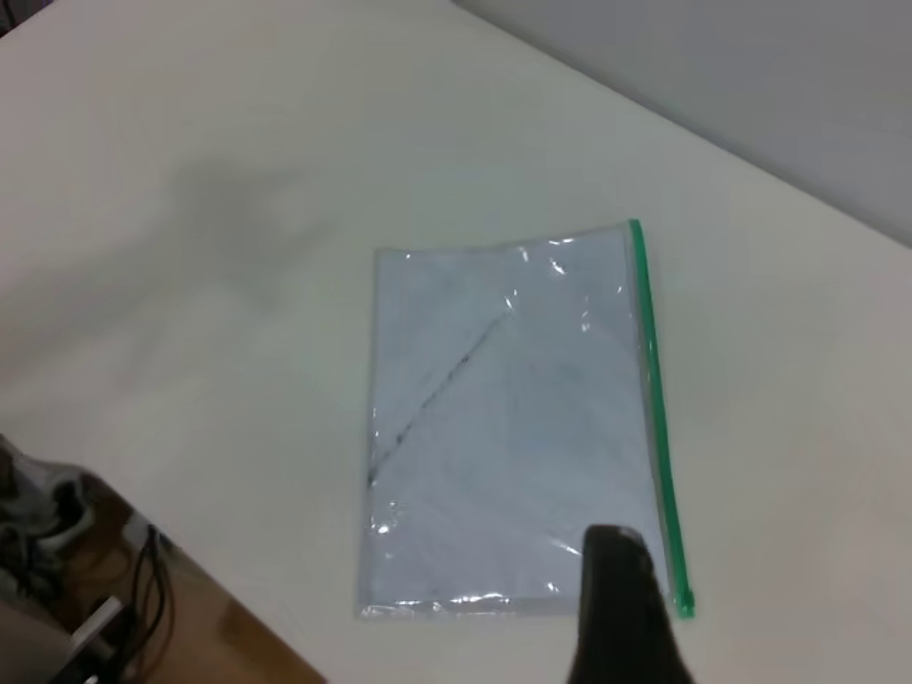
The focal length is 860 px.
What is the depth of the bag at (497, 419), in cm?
67.5
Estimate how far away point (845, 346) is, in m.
0.71
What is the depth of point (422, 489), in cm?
66.1
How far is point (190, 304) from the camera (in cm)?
75.5
